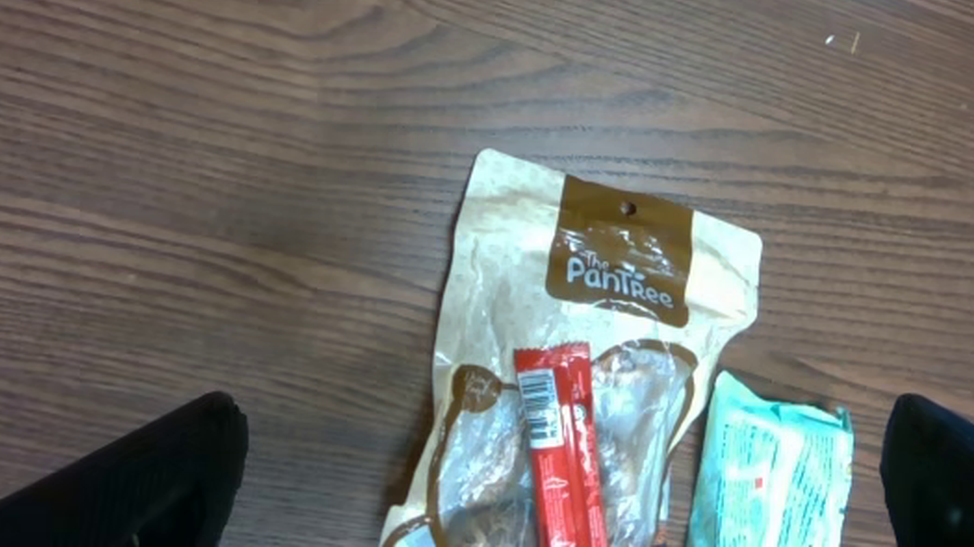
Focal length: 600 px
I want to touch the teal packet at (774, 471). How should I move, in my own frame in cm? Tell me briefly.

Go 10.4 centimetres right, 16.6 centimetres down and 13.4 centimetres forward.

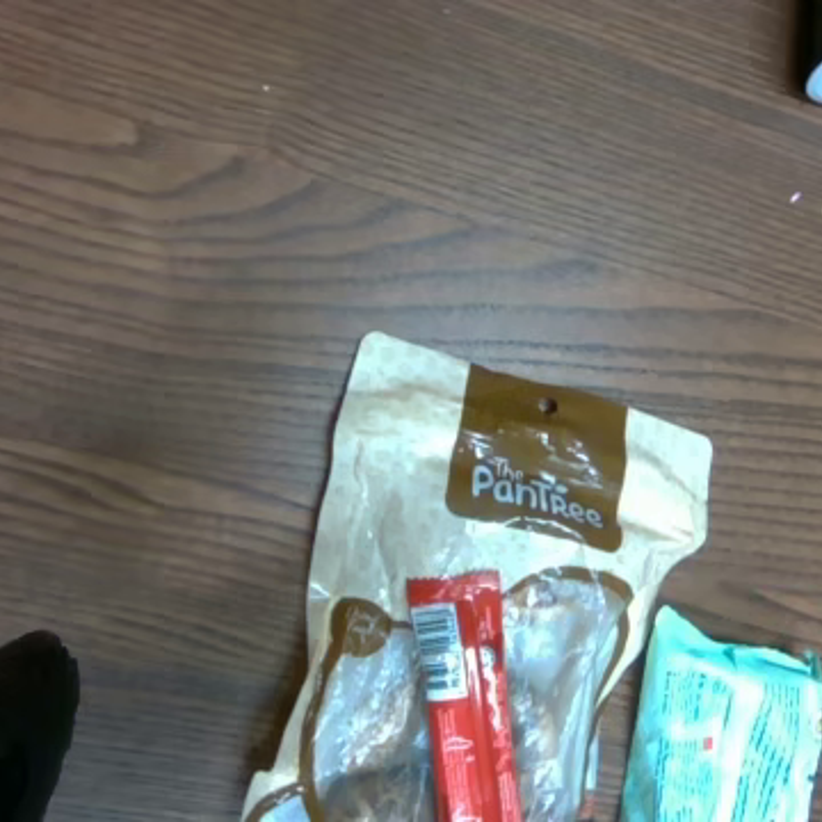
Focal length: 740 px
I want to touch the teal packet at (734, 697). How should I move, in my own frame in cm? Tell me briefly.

Go 10.6 centimetres right, 15.3 centimetres down and 13.8 centimetres forward.

